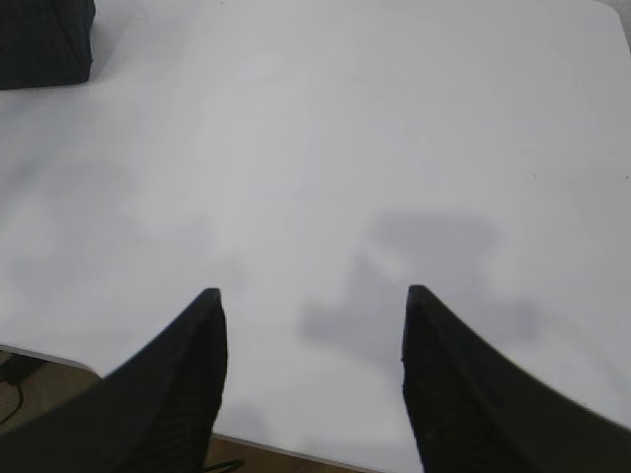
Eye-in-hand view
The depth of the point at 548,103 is 489 millimetres.
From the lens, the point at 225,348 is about 116 millimetres away.
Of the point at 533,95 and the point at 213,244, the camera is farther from the point at 533,95.
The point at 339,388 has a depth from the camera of 329 millimetres.
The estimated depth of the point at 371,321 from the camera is 357 millimetres.
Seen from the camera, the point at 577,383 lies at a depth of 332 millimetres.
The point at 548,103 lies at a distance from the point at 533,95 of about 17 millimetres.
